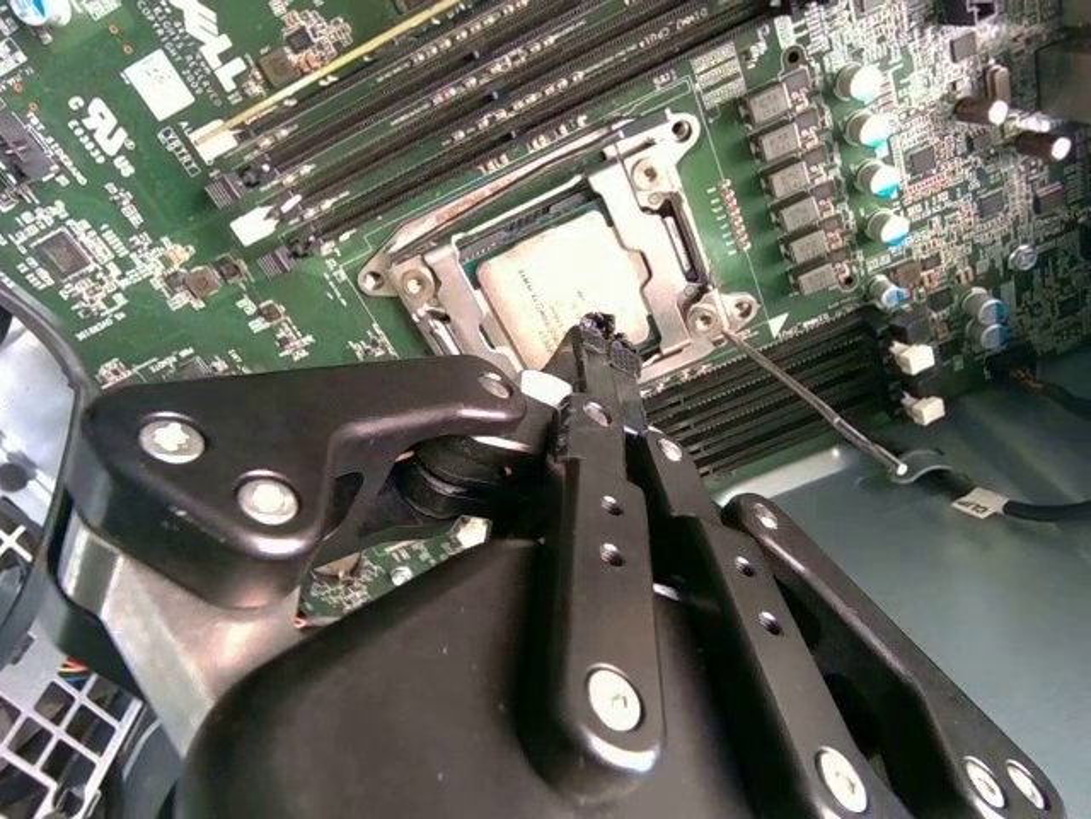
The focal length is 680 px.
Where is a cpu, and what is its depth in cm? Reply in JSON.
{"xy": [542, 290], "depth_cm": 18.9}
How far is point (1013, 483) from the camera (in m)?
0.191
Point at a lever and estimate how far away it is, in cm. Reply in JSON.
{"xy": [803, 393], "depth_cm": 18.7}
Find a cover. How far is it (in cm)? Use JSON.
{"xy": [670, 232], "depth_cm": 18.6}
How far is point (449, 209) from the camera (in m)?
0.183
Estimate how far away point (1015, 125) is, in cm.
18.0
